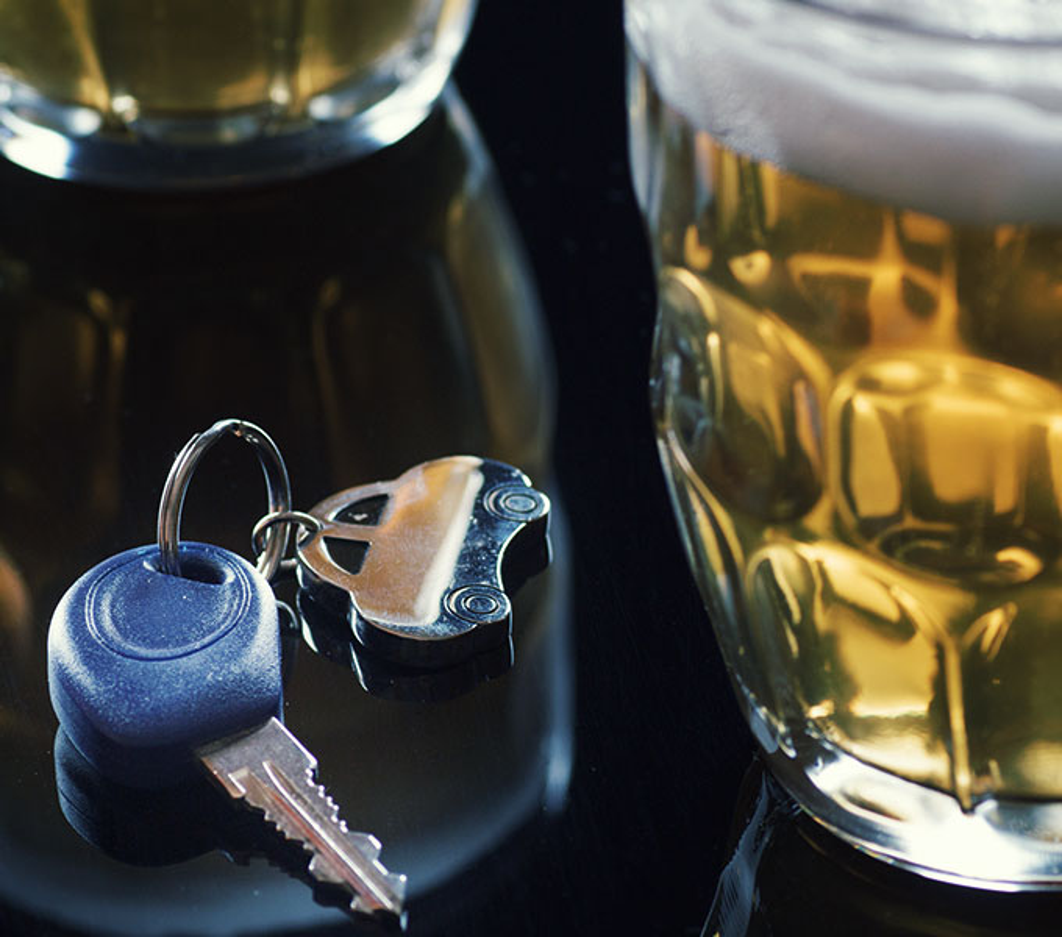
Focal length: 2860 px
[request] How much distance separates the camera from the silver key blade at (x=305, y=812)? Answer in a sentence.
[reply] The silver key blade at (x=305, y=812) appears at a camera distance of 37.5 cm.
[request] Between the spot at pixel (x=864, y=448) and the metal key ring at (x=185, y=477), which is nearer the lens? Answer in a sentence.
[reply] Comparing the metal key ring at (x=185, y=477) with the spot at pixel (x=864, y=448), the nearer to the camera is the spot at pixel (x=864, y=448).
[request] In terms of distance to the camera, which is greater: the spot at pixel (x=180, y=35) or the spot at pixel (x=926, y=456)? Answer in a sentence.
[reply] Ranking the spot at pixel (x=180, y=35) and the spot at pixel (x=926, y=456) by depth, the farther comes out as the spot at pixel (x=180, y=35).
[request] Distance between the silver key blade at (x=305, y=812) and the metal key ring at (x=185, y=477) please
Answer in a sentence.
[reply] Measured in 3D, the distance from the silver key blade at (x=305, y=812) to the metal key ring at (x=185, y=477) is 6.1 cm.
